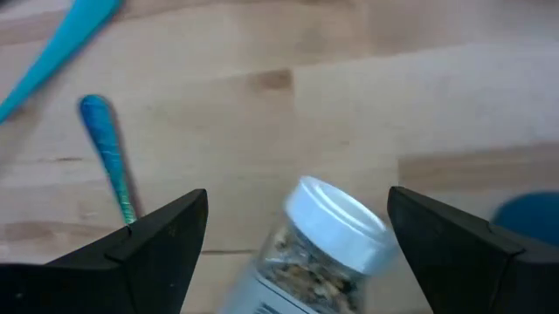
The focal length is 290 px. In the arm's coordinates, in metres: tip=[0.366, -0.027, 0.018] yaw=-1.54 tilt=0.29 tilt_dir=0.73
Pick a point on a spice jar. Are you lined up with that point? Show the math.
Spice jar: pixel (328, 247)
Going straight down, the gripper lands at: (311, 188)
Gap right in the picture ≈ 0.009 m
Gap up in the picture ≈ -0.012 m
Picture right, in the arm's axes = (cos(yaw), sin(yaw)) = (cos(-1.54), sin(-1.54)) = (0.031, -1.000)
Picture up, in the arm's axes = (-sin(yaw), cos(yaw)) = (1.000, 0.031)
Move = gap right · picture right + gap up · picture up = 0.009 · (0.031, -1.000) + (-0.012) · (1.000, 0.031) = (-0.012, -0.009) m
Goal = tip + move = (0.366, -0.027) + (-0.012, -0.009) = (0.354, -0.036) m
Length of the move = √((-0.012)² + (-0.009)²) = 0.015 m
Lined up (within 0.02 m)? 0.015 < 0.02, so yes
